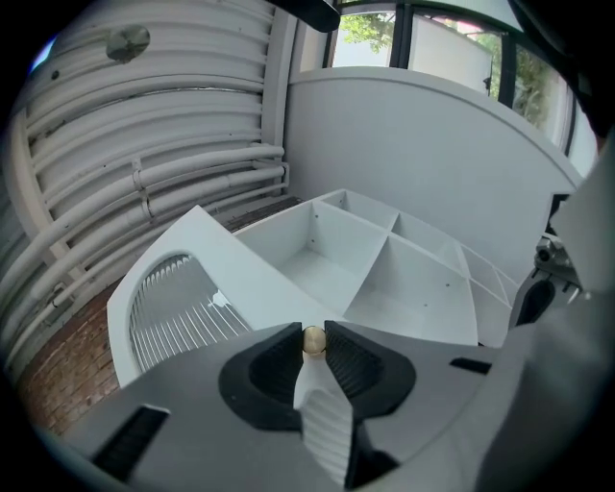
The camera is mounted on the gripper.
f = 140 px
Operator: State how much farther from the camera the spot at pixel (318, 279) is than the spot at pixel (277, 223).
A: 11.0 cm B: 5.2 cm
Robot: A
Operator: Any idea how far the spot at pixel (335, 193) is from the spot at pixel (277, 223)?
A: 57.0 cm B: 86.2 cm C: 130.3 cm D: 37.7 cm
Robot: D
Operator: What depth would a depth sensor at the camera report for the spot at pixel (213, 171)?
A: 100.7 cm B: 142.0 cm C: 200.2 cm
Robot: A
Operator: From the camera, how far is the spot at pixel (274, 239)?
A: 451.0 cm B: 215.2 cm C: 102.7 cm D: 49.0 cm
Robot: D
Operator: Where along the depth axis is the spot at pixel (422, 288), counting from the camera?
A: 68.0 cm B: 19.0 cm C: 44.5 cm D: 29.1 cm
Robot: C
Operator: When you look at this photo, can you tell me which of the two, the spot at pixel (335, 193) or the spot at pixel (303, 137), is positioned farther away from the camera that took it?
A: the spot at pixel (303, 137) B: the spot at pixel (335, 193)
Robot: A
